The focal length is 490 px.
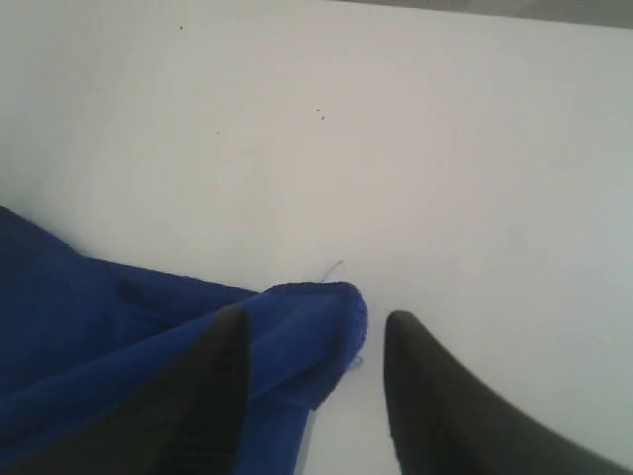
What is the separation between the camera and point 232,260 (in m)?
0.260

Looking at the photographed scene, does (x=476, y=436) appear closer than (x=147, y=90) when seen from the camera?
Yes

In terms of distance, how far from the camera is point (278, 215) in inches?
10.56

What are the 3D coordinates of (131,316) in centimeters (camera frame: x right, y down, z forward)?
(-9.5, 5.1, 25.2)

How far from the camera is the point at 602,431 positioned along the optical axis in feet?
0.690

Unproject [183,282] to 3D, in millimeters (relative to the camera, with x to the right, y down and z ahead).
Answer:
(-69, 35, 256)

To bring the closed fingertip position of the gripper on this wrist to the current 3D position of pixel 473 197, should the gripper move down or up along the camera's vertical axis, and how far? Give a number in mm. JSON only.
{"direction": "up", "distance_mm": 42}

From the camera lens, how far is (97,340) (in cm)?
24.7

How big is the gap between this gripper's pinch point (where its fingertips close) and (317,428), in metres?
0.120

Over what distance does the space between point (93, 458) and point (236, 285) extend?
7.65 inches

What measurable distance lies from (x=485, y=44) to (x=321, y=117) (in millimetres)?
112

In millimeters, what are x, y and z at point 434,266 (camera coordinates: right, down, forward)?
(61, 26, 248)

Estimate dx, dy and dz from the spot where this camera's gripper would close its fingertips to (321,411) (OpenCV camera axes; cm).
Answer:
(0.4, 5.7, 10.5)

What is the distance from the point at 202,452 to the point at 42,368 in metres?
0.206

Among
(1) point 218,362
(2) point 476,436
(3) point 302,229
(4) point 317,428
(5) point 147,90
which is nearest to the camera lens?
(2) point 476,436

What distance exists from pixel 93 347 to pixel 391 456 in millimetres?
153

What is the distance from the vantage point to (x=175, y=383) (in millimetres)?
82

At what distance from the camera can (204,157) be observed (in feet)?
0.948

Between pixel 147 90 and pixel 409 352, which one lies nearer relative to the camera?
pixel 409 352

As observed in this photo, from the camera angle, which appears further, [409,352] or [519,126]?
[519,126]

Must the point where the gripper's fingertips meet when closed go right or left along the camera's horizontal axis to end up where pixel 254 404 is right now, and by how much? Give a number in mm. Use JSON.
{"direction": "left", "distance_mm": 27}

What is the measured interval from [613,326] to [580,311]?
0.015m

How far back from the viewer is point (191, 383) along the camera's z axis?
3.20 inches

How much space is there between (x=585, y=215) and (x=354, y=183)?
0.390 ft

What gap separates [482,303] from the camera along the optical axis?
238mm

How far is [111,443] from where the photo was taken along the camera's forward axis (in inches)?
2.52

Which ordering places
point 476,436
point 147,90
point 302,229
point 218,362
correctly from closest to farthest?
point 476,436
point 218,362
point 302,229
point 147,90
